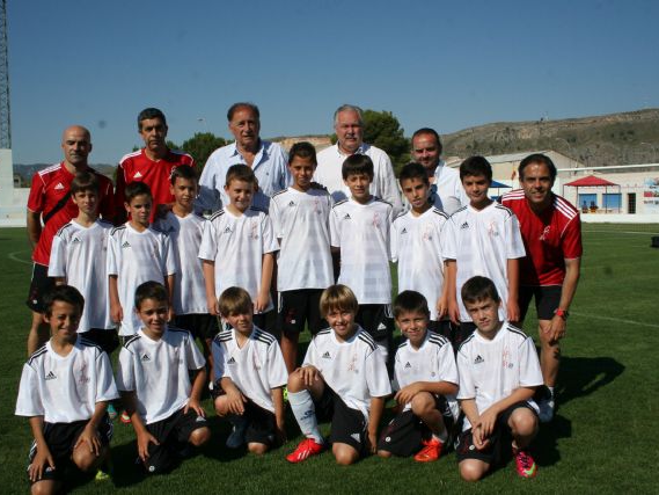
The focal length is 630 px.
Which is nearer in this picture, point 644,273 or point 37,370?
point 37,370

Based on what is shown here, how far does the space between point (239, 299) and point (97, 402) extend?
109 cm

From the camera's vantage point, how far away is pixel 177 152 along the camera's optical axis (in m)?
5.64

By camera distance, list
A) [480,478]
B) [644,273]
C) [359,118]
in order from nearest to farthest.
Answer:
[480,478], [359,118], [644,273]

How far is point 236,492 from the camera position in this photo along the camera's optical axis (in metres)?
3.54

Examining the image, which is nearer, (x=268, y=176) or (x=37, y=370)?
(x=37, y=370)

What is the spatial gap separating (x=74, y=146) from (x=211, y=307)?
171 cm

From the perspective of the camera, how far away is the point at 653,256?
53.0 feet

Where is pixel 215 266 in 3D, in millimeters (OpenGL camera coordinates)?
(-883, -144, -4927)

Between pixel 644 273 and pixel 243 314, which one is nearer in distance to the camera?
pixel 243 314

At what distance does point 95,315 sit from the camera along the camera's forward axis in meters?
4.87

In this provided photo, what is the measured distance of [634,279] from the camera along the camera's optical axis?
12.1m

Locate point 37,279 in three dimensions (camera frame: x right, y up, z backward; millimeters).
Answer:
(-2369, -263, -5157)

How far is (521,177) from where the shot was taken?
16.3 feet

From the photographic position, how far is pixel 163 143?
542 cm

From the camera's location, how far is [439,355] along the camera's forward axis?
4.17 metres

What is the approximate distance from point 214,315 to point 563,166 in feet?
225

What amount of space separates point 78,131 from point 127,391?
2267mm

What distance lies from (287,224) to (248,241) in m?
0.33

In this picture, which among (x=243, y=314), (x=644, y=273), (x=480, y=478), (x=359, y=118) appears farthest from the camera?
(x=644, y=273)

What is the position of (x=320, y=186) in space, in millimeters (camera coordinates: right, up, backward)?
(-75, 497, -5114)

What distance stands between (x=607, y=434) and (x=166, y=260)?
342 cm

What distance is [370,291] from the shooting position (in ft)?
15.8
